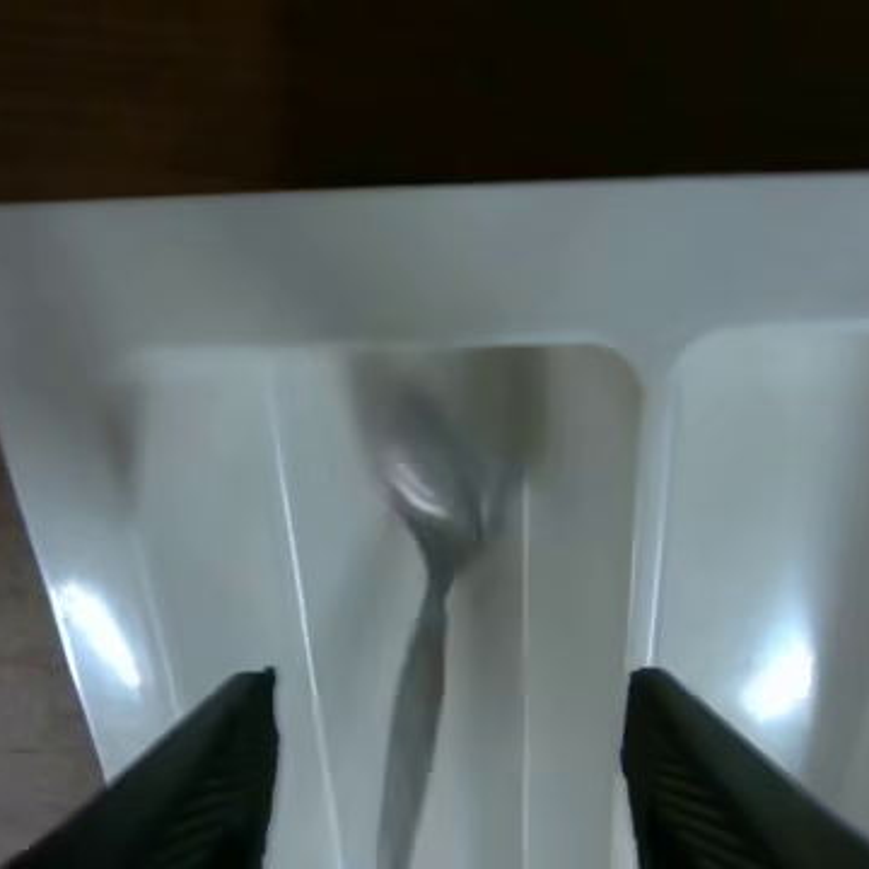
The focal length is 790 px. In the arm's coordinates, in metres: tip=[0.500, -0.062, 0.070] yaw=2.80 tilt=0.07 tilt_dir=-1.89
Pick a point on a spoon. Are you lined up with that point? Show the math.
Spoon: at (445, 483)
Spot straight below the gripper: (453, 462)
Offset right in the image ≈ -0.001 m
Offset up in the image ≈ -0.006 m
Image right, in the arm's axes = (cos(yaw), sin(yaw)) = (cos(2.80), sin(2.80)) = (-0.942, 0.335)
Image up, in the arm's axes = (-sin(yaw), cos(yaw)) = (-0.335, -0.942)
Move = offset right × image right + offset up × image up = -0.001 × (-0.942, 0.335) + (-0.006) × (-0.335, -0.942) = (0.003, 0.005) m
Target = tip + move = (0.500, -0.062) + (0.003, 0.005) = (0.503, -0.057) m
Length of the move = √(0.003² + 0.005²) = 0.006 m
Lined up (within 0.02 m)? 0.006 < 0.02, so yes
